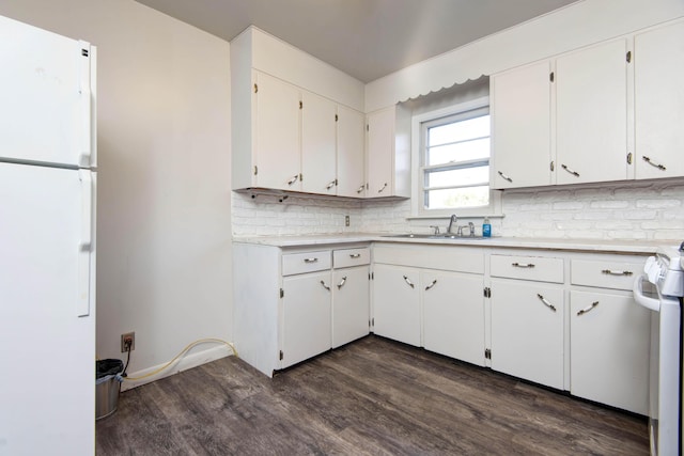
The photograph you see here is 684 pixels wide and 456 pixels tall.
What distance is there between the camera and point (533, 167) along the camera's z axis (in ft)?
7.36

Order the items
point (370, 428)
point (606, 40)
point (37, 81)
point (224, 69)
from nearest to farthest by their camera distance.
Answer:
point (37, 81) < point (370, 428) < point (606, 40) < point (224, 69)

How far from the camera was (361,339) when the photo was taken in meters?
2.81

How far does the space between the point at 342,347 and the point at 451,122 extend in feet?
7.71

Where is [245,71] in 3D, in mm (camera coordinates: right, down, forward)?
(-740, -1201, 2385)

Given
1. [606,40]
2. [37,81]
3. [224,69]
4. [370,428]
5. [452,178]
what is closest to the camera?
[37,81]

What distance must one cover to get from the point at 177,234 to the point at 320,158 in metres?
1.33

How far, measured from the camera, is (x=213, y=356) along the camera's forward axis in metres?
2.41

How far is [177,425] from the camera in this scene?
5.37 ft

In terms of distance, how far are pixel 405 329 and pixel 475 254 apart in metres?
0.88

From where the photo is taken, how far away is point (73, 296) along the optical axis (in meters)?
1.21

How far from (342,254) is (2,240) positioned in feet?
6.27

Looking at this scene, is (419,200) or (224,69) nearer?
(224,69)

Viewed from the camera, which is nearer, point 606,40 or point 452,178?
point 606,40

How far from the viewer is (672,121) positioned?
1790 millimetres

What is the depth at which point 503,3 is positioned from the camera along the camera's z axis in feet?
6.81

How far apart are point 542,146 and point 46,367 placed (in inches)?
116

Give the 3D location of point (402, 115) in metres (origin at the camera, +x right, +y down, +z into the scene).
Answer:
(0.61, -1.14, 3.16)

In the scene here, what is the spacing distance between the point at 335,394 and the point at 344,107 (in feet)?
8.18

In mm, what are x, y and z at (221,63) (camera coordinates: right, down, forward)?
(-956, -1309, 2480)

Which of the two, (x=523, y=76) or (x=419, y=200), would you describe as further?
(x=419, y=200)

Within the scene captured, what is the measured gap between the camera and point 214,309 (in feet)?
8.02

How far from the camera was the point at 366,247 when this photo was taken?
2.79 meters
